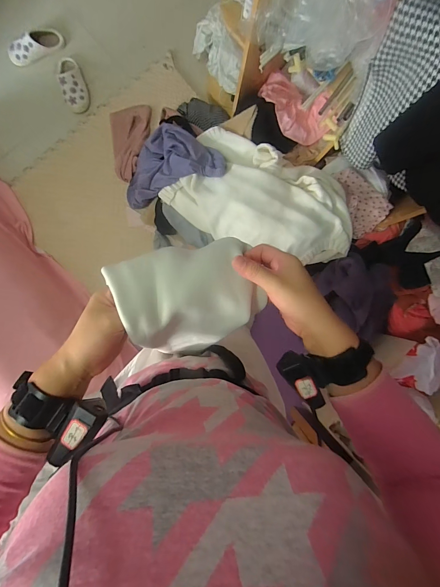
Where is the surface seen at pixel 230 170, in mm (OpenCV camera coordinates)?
(44, -535, 1219)

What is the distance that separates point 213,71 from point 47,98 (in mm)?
871

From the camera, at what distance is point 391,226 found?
1260mm

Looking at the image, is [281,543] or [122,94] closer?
[281,543]

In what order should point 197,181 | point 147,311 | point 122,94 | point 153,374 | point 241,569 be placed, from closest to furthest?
point 241,569, point 147,311, point 153,374, point 197,181, point 122,94

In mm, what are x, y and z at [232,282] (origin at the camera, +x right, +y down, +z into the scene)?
(14, -13, 325)

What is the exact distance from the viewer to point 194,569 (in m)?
0.15

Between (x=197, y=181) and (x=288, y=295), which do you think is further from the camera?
(x=197, y=181)

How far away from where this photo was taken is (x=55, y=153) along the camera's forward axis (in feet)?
4.53

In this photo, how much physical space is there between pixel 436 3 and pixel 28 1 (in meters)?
1.86

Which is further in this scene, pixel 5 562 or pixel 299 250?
pixel 299 250

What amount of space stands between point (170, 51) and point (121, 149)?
24.44 inches

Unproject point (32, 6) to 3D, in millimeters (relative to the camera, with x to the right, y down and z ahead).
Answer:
(-957, -1463, 1426)

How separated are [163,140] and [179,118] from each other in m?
0.23

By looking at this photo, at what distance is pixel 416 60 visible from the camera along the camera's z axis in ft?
2.23

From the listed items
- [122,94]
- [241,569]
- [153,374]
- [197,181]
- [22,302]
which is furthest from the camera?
[122,94]

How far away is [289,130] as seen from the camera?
3.944 feet

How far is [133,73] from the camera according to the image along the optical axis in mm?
1438

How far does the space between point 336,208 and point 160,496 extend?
4.088ft

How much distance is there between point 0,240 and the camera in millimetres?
1174

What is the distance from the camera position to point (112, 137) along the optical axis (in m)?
1.38

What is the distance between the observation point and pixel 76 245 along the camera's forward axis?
141.7 cm

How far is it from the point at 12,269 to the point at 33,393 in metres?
1.08
